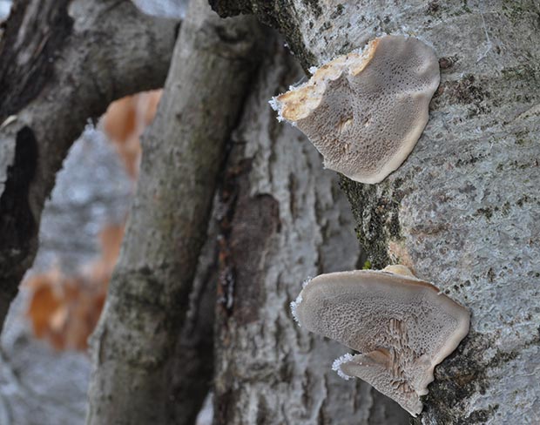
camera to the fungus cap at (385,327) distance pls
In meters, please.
~0.431 meters

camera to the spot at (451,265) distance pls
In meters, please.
~0.423 meters

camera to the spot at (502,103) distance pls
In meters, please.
~0.438 meters

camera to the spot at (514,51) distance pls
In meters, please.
~0.454 meters

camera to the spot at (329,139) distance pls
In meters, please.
~0.454 meters

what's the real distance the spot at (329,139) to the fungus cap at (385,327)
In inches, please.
~3.4 inches

